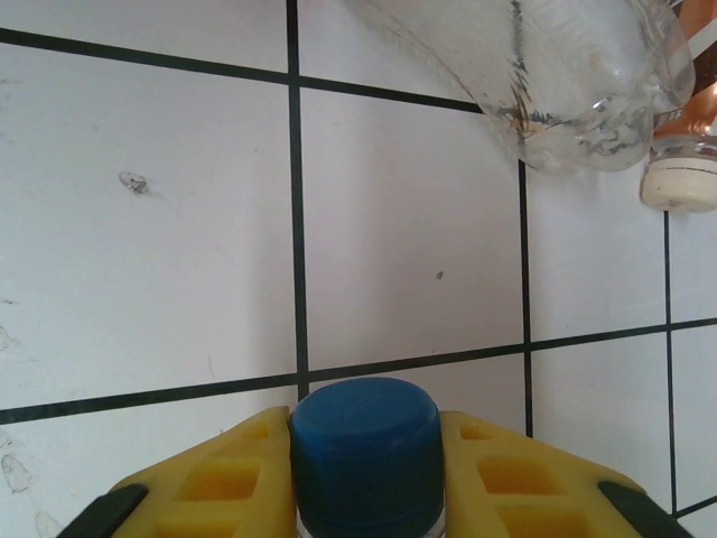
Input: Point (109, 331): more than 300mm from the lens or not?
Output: no
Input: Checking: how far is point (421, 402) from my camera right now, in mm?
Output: around 85mm
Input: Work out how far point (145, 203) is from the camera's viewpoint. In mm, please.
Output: around 129mm
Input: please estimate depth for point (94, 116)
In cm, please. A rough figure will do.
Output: around 12cm
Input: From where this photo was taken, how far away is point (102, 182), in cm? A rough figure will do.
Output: around 12cm
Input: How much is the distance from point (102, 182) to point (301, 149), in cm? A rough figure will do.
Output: around 6cm
